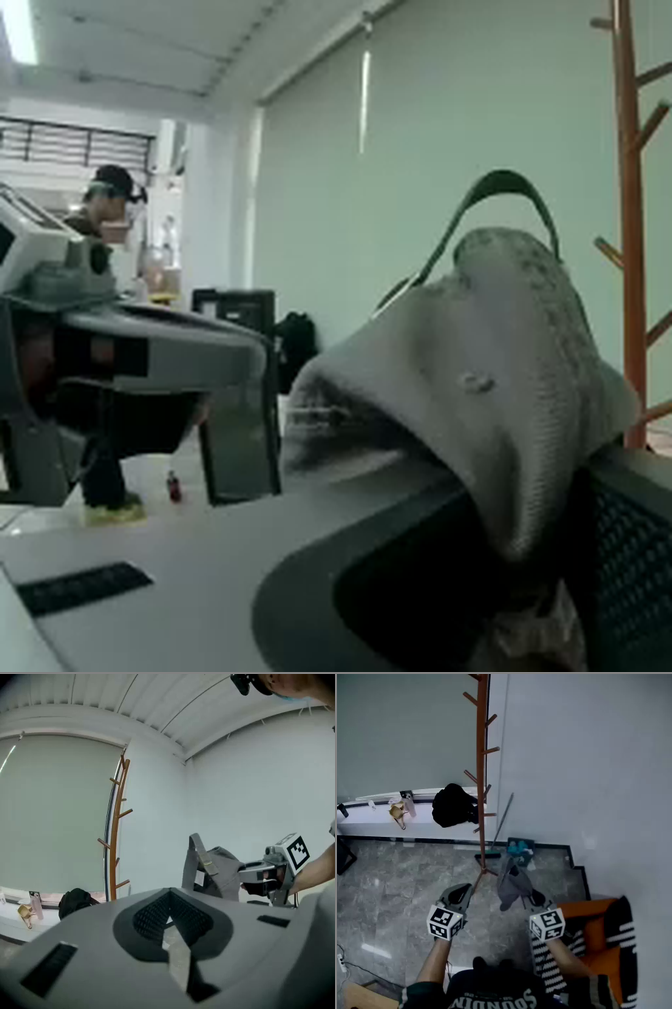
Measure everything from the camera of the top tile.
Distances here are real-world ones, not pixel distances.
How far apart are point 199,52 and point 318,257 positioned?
2.231 metres

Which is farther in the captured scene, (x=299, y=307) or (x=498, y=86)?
(x=299, y=307)

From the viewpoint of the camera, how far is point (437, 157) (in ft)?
5.408

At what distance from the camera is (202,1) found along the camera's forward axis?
104.17 inches

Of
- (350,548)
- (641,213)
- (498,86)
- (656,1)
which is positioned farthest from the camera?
(498,86)

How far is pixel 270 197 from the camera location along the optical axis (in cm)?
326.0

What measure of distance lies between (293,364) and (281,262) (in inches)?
31.64

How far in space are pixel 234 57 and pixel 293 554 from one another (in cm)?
419.9

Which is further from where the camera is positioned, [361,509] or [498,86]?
[498,86]

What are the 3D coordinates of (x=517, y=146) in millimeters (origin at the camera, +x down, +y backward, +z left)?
(-641, -1278, -575)

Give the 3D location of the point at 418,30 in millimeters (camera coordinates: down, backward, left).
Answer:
(-1424, -1726, -263)

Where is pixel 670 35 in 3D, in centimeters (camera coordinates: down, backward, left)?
(-78.6, -69.3, -80.6)

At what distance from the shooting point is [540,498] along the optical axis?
0.283ft

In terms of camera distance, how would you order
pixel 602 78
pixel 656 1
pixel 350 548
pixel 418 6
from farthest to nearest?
pixel 418 6 > pixel 602 78 > pixel 656 1 > pixel 350 548

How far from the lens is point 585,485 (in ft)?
0.280

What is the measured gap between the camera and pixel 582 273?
43.96 inches

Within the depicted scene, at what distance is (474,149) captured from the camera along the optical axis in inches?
57.49

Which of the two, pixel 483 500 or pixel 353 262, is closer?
pixel 483 500

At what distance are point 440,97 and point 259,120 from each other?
2.382 m

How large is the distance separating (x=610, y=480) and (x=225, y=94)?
4.435 metres

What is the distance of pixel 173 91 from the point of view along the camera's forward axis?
4.035 meters

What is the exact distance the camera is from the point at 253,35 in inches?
120.74

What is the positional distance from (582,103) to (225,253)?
10.349ft
